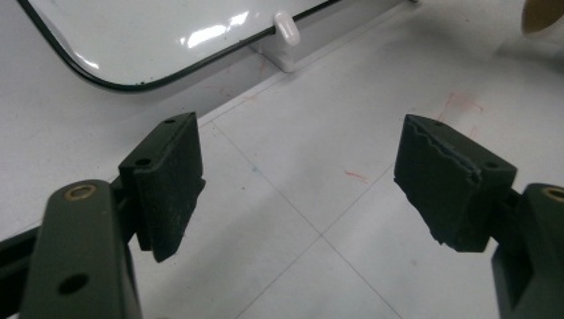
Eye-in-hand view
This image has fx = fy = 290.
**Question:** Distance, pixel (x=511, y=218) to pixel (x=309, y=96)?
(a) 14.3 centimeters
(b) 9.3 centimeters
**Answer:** a

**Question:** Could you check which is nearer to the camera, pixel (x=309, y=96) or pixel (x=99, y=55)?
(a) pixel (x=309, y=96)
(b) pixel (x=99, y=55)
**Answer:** b

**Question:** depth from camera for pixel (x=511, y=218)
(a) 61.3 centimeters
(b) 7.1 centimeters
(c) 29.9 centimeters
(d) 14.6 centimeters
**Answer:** b

